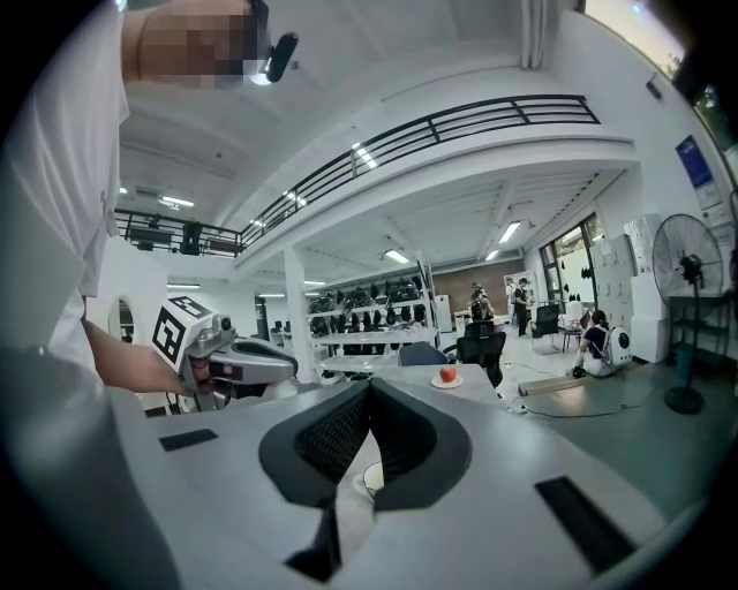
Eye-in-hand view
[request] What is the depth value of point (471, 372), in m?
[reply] It's 0.80 m away.
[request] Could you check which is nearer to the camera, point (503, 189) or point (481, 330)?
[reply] Point (481, 330), by the look of it.
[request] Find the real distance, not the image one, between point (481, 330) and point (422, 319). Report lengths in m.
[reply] I'd say 0.97 m.
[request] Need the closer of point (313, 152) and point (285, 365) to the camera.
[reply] Point (285, 365) sits closer.
